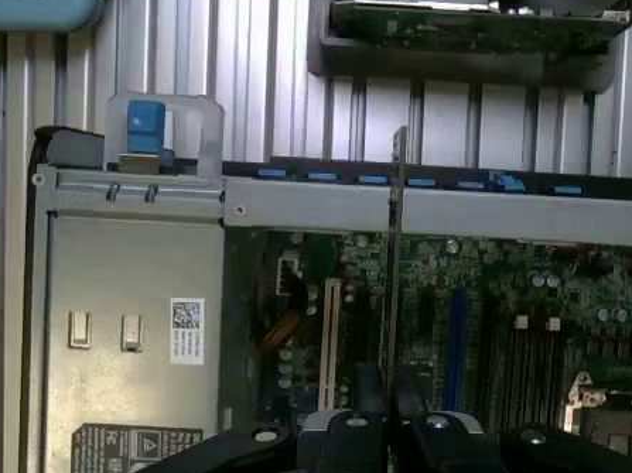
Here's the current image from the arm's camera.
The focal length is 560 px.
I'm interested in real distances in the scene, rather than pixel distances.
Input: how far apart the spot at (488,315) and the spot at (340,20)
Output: 20.6 cm
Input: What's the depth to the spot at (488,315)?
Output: 35.8 cm
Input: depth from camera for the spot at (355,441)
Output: 10.3 cm
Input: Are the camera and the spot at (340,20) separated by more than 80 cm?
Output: No
